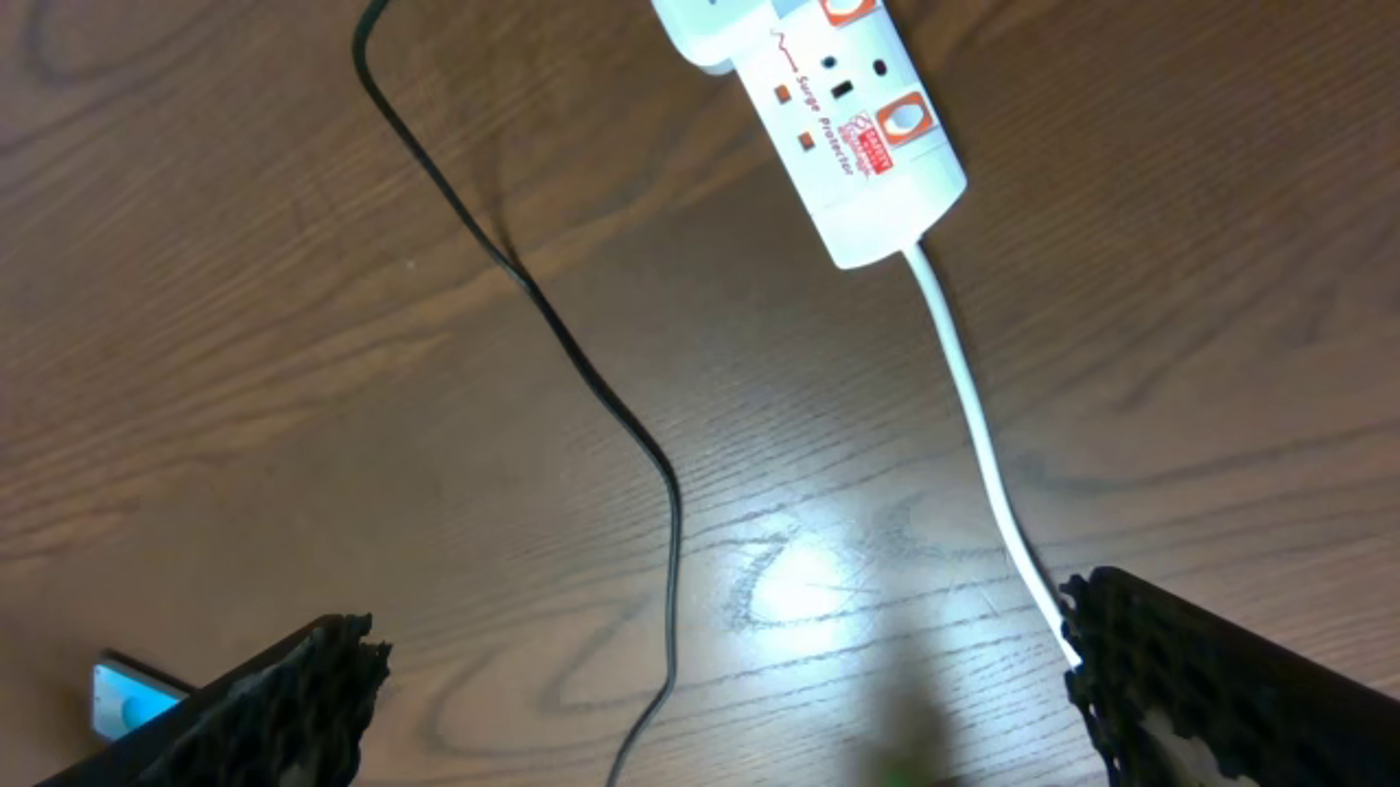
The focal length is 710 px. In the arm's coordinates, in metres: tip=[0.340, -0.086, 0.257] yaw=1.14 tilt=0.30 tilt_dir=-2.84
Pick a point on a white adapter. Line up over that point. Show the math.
White adapter: at (814, 51)
Where the gripper would land: (806, 352)
Error right in the picture ≈ 0.000 m
Error up in the picture ≈ 0.131 m
Picture right, in the arm's axes = (cos(yaw), sin(yaw)) = (cos(1.14), sin(1.14)) = (0.418, 0.909)
Picture up, in the arm's axes = (-sin(yaw), cos(yaw)) = (-0.909, 0.418)
Move = error right × picture right + error up × picture up = 0.000 × (0.418, 0.909) + 0.131 × (-0.909, 0.418) = (-0.119, 0.055) m
New position = tip + move = (0.340, -0.086) + (-0.119, 0.055) = (0.221, -0.031) m
Distance to move = √((-0.119)² + 0.055²) = 0.131 m
Lined up before the move (within 0.02 m)? 0.131 ≥ 0.02, so no
